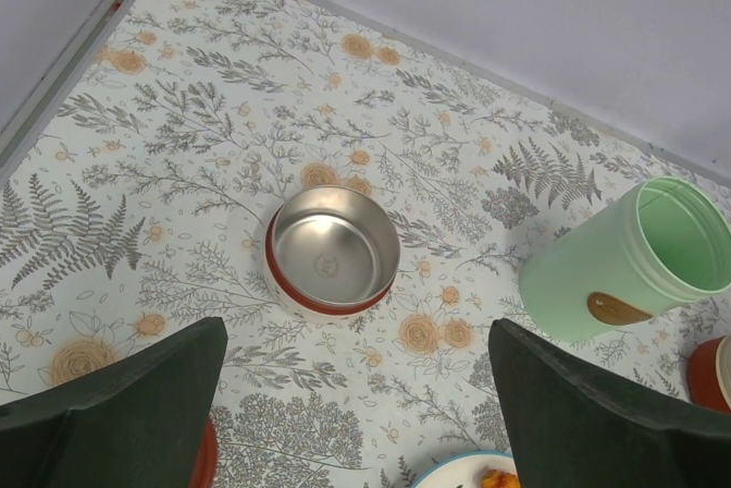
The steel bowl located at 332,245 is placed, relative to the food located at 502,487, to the left in this shot.
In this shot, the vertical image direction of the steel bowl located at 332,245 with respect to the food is up.
